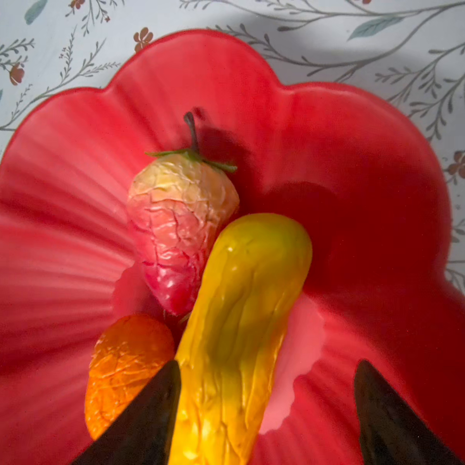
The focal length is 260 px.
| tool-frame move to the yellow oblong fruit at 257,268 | left 0.004 m, up 0.027 m and forward 0.024 m |
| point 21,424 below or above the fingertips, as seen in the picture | below |
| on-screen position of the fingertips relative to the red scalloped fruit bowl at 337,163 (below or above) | below |
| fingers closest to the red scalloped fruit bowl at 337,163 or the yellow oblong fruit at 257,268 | the yellow oblong fruit |
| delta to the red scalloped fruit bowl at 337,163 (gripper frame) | right 0.031 m, up 0.060 m and forward 0.049 m |
